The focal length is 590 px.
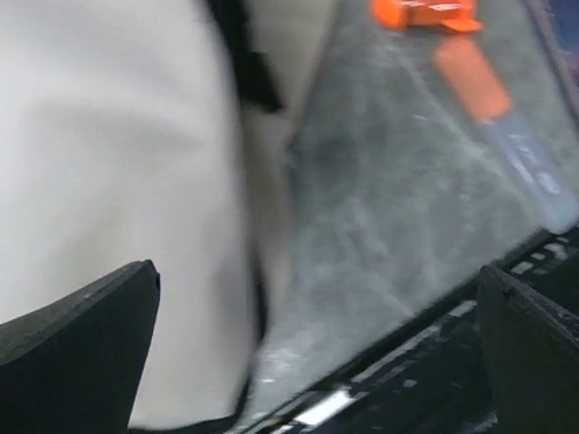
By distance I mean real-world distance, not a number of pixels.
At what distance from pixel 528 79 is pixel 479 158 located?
51 millimetres

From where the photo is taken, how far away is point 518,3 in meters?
0.303

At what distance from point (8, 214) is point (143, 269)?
0.110 metres

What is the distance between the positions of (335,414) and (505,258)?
0.126 metres

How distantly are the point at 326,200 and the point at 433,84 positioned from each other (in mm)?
83

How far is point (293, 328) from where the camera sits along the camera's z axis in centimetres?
31.2

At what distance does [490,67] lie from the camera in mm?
305

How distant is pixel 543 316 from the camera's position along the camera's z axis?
10.1 cm

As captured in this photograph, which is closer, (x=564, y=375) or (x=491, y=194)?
(x=564, y=375)

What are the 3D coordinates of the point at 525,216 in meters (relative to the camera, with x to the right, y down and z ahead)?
(0.131, 0.000, 0.314)

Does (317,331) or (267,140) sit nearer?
(267,140)

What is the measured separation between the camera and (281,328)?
312mm

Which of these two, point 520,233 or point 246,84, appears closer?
point 246,84

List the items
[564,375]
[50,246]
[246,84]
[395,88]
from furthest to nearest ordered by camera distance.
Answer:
1. [395,88]
2. [246,84]
3. [50,246]
4. [564,375]

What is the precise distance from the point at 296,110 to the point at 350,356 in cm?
13.4

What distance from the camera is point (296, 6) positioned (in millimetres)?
292

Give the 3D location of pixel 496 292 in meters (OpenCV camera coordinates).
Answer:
(0.046, 0.017, 0.126)

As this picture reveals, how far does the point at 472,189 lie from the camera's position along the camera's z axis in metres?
0.311

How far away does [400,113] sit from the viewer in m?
0.305

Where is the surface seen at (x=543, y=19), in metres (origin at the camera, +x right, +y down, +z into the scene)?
(0.131, -0.102, 0.291)

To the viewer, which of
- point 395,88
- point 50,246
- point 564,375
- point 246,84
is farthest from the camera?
point 395,88

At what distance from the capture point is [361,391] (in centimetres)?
31.7

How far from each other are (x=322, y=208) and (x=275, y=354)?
8.1 cm
